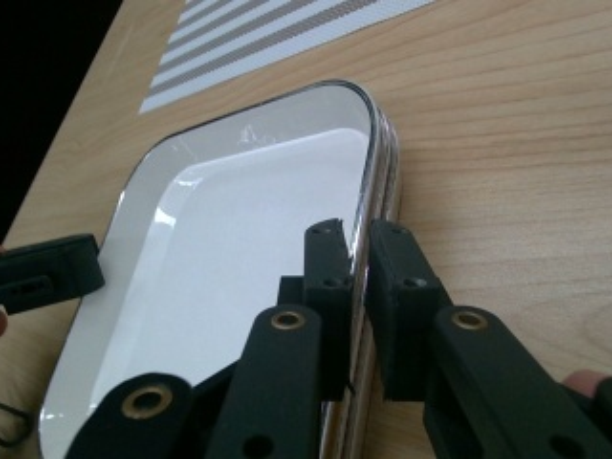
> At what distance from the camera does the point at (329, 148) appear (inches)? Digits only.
6.5
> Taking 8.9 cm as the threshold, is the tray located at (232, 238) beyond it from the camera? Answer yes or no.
yes
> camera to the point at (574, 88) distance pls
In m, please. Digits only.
0.122
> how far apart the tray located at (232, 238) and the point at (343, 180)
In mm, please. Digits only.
60
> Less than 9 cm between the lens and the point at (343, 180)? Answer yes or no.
no
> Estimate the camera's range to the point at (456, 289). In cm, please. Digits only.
12.1
